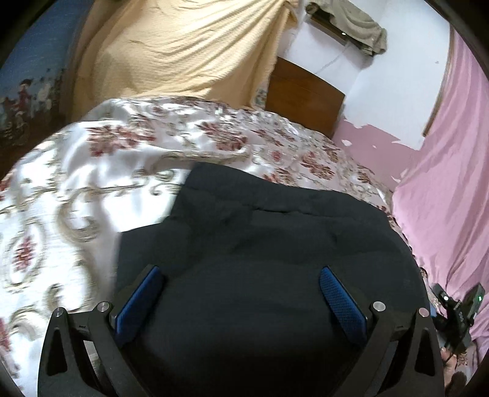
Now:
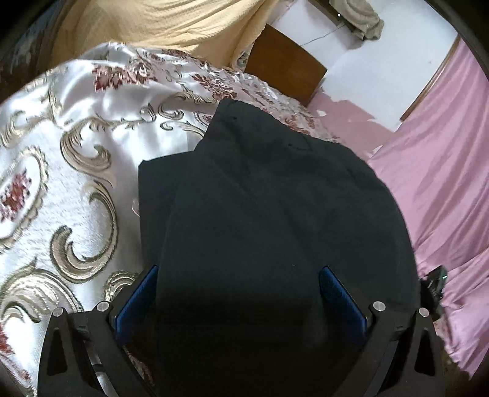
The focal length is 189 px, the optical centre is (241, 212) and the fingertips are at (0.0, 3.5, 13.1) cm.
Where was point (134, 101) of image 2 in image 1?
[127, 165]
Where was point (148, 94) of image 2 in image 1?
[139, 158]
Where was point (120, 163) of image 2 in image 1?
[106, 232]
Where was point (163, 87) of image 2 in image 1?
[155, 148]
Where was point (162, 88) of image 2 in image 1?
[152, 150]
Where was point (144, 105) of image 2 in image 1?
[136, 169]
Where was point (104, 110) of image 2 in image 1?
[100, 177]
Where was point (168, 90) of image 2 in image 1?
[159, 152]
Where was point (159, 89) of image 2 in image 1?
[150, 152]
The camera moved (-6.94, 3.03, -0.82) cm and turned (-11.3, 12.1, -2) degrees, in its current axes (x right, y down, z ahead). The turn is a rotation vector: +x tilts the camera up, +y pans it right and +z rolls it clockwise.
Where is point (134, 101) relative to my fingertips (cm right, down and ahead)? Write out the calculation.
Same point in image 1: (127, 165)
Lens distortion: noticeable, but triangulation still works here
Without the rotation = (127, 165) rotated by (11.3, -12.1, 2) degrees = (53, 103)
Disparity in x = 53 - 134 = -81 px
Pixels from centre = 53 - 241 = -188 px
Depth = (focal length * move right - pixels from centre * move ahead) / disparity = (189 * (-6.94) - (-188) * (-0.82)) / (-81) = (-1311.66 - 154.16) / (-81) = -1465.82 / (-81) = 18.1 cm
Right of the camera ~ -13.8 cm
Down from the camera ~ -14.3 cm
Offset = (right, down, depth) - fingertips = (-13.8, -14.3, 18.1) - (0.0, 3.5, 13.1) = (-13.8, -17.8, 5.0) cm
Between the fingers? no
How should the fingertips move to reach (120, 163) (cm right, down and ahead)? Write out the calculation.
Same point in image 1: (106, 232)
Lens distortion: too large to triangulate
Estimated depth ~ 13.9 cm
Right of the camera ~ -10.8 cm
Down from the camera ~ -4.4 cm
Offset = (right, down, depth) - fingertips = (-10.8, -4.4, 13.9) - (0.0, 3.5, 13.1) = (-10.8, -7.9, 0.8) cm
Between the fingers? no
